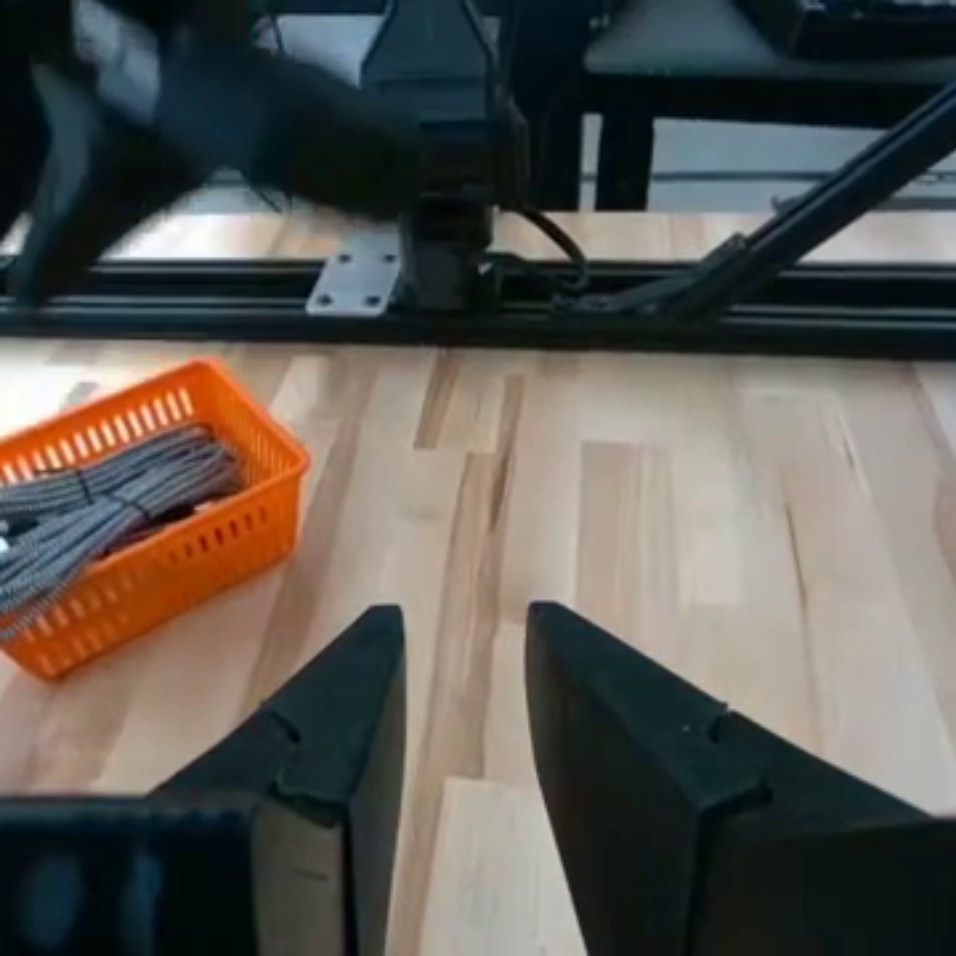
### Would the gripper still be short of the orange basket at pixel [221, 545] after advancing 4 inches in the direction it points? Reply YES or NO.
YES

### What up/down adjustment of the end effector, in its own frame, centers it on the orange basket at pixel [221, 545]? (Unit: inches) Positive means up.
-3.8

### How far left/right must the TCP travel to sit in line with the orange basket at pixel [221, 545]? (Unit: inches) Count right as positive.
-3.2

